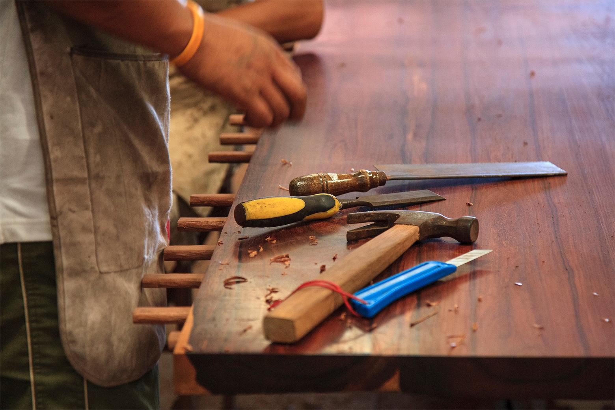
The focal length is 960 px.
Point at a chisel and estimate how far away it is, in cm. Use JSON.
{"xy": [416, 173], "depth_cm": 125.2}
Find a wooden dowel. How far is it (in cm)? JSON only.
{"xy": [172, 280], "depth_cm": 108.8}
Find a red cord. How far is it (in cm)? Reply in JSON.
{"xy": [329, 287], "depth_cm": 92.8}
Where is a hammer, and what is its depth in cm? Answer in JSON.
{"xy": [362, 264], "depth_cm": 97.4}
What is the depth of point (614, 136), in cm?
141.8
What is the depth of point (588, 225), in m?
1.125
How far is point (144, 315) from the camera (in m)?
1.000
